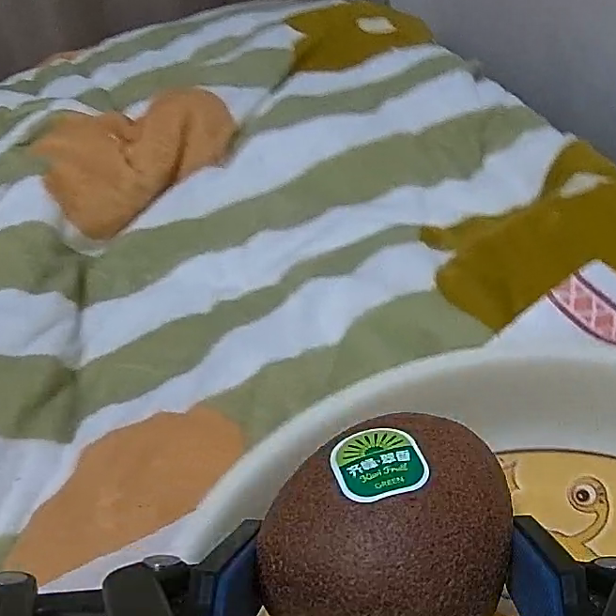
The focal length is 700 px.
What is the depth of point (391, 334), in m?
0.423
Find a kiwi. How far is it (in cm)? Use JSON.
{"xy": [383, 545], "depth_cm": 12.2}
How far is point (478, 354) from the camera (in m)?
0.197
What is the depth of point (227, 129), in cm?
68.5
